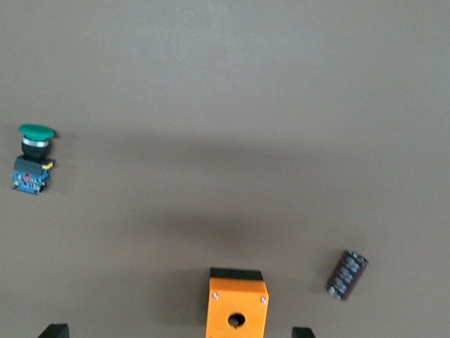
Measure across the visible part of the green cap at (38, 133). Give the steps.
True size: about 3.6 cm
Endpoints: (21, 133), (54, 133)
Size in pixels = 54 - 21 = 33 px
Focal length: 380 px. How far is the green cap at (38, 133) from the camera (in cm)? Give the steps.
Depth = focal length * true size / size in pixels = 380 * 3.6 / 33 = 41.5 cm
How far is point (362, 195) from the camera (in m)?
0.488
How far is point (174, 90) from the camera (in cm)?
45.0
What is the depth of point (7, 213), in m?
0.492
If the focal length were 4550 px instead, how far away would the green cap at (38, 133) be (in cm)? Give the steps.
Depth = focal length * true size / size in pixels = 4550 * 3.6 / 33 = 496.4 cm
